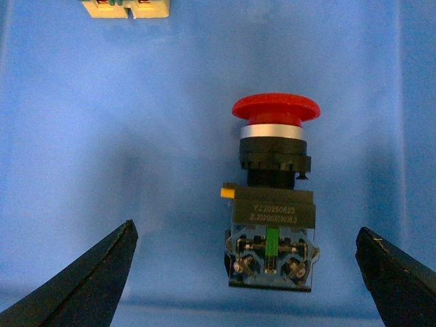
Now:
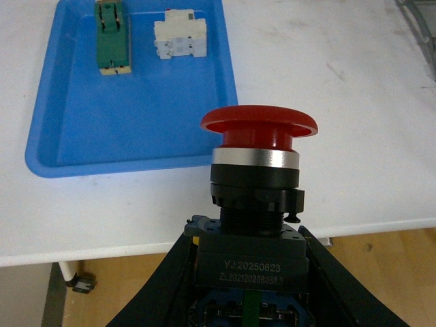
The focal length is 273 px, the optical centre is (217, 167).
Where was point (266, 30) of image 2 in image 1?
out of view
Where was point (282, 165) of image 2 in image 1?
moved
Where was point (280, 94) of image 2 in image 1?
out of view
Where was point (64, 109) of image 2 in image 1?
out of view
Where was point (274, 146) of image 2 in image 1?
moved
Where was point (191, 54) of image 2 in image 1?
out of view
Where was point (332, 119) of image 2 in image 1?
out of view
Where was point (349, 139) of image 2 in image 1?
out of view
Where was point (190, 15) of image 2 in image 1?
out of view
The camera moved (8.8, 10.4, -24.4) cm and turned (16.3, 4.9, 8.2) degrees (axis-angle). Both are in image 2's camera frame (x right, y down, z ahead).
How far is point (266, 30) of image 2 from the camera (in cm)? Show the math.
Same point in image 1: out of view, so can't triangulate
Depth ≈ 45.8 cm
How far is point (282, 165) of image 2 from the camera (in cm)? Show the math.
Same point in image 1: it moved, so can't triangulate
Depth ≈ 8.2 cm
